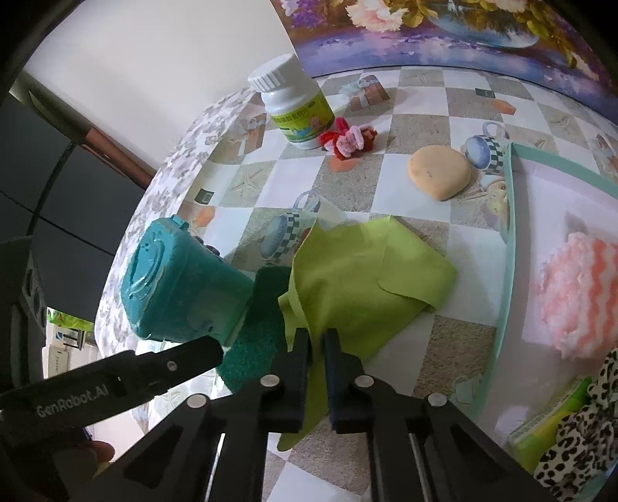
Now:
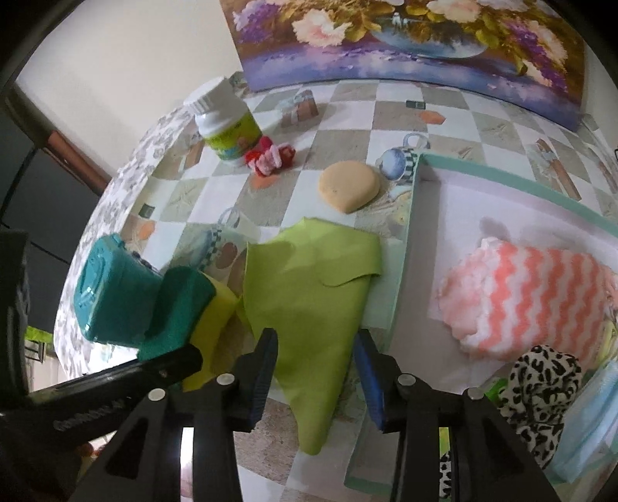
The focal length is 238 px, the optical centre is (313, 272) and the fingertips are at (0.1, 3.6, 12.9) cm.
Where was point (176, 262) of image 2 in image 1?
[243, 250]
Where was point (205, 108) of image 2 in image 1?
[275, 84]
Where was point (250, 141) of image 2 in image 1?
[324, 121]
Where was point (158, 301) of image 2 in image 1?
[226, 293]
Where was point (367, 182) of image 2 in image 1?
[462, 167]
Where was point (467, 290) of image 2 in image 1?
[561, 285]
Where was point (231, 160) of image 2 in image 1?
[303, 141]
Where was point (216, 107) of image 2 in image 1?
[288, 84]
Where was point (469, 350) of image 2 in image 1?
[565, 347]
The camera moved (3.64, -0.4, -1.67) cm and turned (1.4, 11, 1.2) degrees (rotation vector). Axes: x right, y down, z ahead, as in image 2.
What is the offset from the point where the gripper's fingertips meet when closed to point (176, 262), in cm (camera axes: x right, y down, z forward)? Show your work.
In image 1: (243, 250)
Lens distortion: too large to triangulate
Depth ~ 21.9 cm
Right of the camera ~ -14.3 cm
Down from the camera ~ -1.1 cm
From the fingertips = (right, down, depth) - fingertips = (-14.3, -1.1, 21.9) - (0.1, 3.6, 12.9) = (-14.4, -4.7, 9.0) cm
Between the fingers? no
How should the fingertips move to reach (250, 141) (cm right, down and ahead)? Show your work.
In image 1: (324, 121)
Lens distortion: too large to triangulate
Depth ~ 21.9 cm
Right of the camera ~ -6.7 cm
Down from the camera ~ -14.0 cm
From the fingertips = (right, down, depth) - fingertips = (-6.7, -14.0, 21.9) - (0.1, 3.6, 12.9) = (-6.8, -17.6, 9.0) cm
Between the fingers? no
